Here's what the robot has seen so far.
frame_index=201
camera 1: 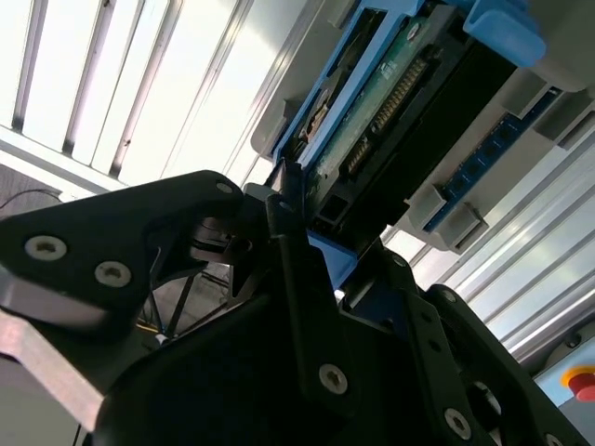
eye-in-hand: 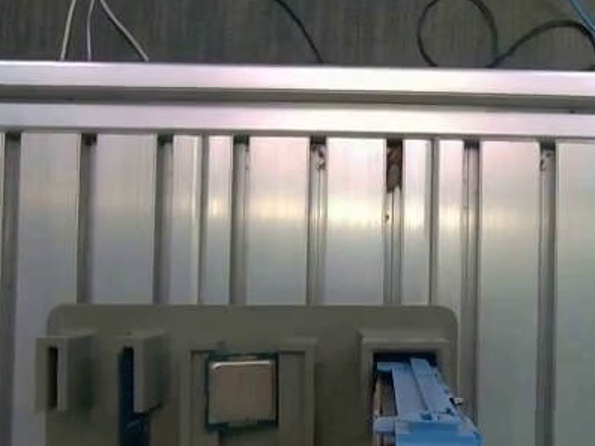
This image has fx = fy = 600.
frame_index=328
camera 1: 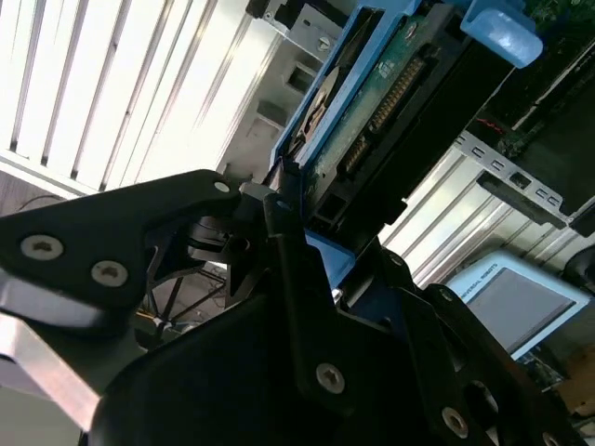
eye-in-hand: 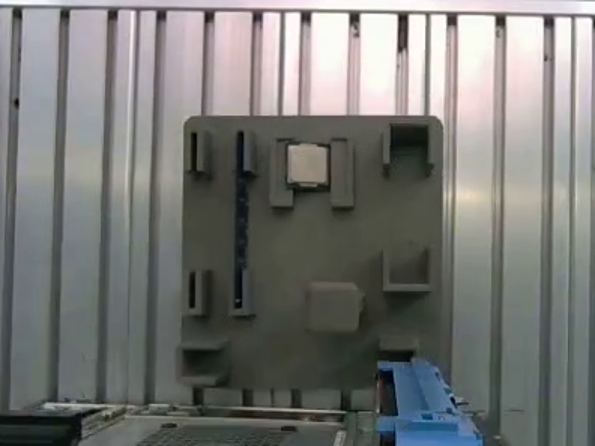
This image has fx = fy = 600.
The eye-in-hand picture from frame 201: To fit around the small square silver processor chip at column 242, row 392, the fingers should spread 3.2 centimetres.
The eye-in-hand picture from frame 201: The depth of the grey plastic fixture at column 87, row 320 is 29.9 centimetres.
